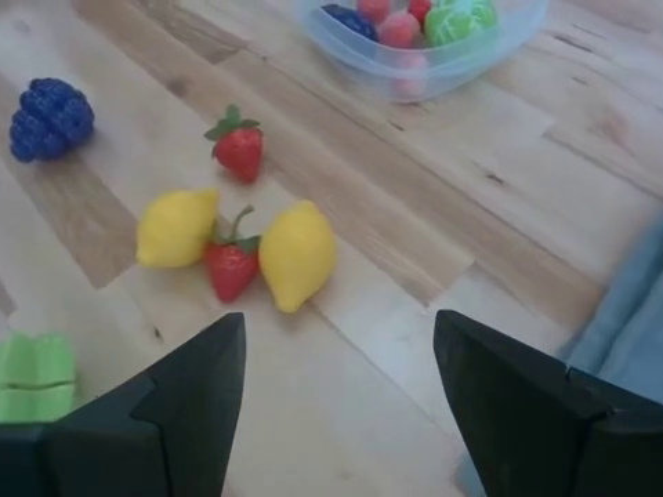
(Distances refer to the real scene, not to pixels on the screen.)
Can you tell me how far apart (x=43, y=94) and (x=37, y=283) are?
133mm

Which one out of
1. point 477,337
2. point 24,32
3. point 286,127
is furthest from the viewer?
point 24,32

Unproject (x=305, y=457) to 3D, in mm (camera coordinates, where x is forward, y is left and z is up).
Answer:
(219, 13, -103)

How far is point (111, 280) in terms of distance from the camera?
10.67 inches

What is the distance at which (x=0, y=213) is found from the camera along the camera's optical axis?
300mm

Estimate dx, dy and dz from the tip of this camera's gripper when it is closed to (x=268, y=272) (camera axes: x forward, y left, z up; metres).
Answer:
(0.131, 0.036, 0.006)

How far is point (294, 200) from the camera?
0.30 meters

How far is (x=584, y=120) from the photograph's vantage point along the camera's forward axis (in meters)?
0.33

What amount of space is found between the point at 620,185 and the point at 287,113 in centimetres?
22.9

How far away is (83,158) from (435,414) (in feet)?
0.98

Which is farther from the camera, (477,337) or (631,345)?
(631,345)

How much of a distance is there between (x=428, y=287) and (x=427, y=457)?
0.09m

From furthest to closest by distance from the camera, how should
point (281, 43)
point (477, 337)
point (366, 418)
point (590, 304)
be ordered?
1. point (281, 43)
2. point (590, 304)
3. point (366, 418)
4. point (477, 337)

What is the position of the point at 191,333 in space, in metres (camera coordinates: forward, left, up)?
(0.253, 0.081, -0.049)

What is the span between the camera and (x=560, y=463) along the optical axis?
65mm

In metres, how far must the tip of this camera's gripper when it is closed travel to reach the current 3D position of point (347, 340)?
0.14

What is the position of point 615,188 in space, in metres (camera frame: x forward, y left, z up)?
(0.297, -0.179, 0.038)

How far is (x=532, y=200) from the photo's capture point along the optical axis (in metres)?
0.29

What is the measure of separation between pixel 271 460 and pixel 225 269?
10.1 cm

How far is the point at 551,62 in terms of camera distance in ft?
1.17

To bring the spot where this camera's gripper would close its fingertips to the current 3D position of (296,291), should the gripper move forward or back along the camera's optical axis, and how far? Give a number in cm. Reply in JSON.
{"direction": "forward", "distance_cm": 12.8}

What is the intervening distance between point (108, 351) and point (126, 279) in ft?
0.15

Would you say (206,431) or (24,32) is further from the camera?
(24,32)

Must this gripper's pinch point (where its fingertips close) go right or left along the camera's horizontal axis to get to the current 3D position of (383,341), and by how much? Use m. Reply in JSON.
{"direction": "right", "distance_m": 0.025}

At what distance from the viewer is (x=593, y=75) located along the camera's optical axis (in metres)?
0.35

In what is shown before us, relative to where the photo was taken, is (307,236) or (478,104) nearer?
(307,236)

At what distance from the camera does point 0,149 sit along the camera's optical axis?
1.086 feet
